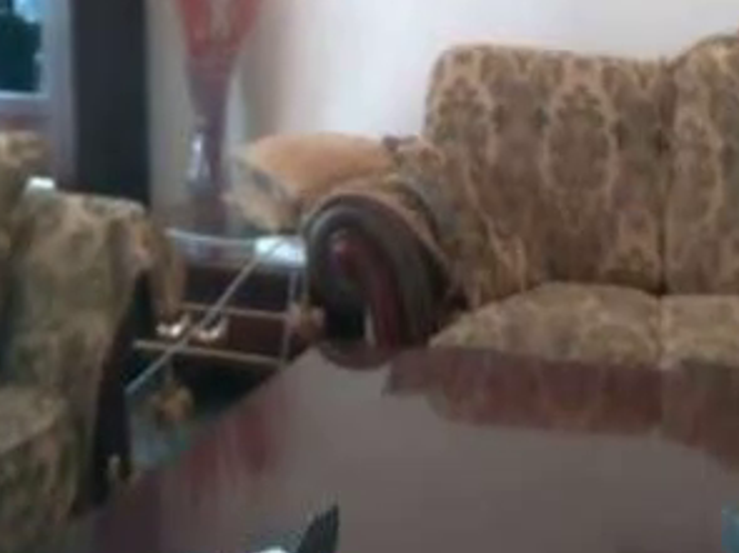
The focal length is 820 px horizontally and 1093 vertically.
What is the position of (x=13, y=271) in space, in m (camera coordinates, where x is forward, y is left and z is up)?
(1.628, 0.653, 0.008)

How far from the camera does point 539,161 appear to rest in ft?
7.85

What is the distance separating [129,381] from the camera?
173.4cm

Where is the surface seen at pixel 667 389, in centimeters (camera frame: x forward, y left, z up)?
(132.3, -50.2, -14.3)

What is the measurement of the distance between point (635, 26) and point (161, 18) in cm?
174.2

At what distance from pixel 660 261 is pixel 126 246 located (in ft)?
4.75

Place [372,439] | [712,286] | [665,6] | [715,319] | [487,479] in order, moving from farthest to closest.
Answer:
1. [665,6]
2. [712,286]
3. [715,319]
4. [372,439]
5. [487,479]

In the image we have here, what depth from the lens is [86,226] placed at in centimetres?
165.0

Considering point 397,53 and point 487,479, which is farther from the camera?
point 397,53

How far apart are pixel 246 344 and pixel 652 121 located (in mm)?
1252

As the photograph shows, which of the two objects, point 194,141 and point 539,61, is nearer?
point 539,61

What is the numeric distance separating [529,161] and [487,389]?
1179mm

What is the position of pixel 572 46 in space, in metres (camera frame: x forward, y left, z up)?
(2.657, -0.679, 0.581)

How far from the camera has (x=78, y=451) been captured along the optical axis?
1538 mm

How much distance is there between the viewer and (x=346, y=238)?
2.01 m

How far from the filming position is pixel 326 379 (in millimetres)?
1358

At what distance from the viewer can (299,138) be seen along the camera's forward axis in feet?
8.56

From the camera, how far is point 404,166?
2.11 m

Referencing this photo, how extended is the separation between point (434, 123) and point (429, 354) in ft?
3.40

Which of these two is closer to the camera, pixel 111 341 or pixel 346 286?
pixel 111 341

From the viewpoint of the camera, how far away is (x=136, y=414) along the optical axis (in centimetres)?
177.1

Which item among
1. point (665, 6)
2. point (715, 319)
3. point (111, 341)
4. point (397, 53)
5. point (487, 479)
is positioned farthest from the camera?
point (397, 53)

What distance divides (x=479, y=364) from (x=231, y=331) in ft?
3.25
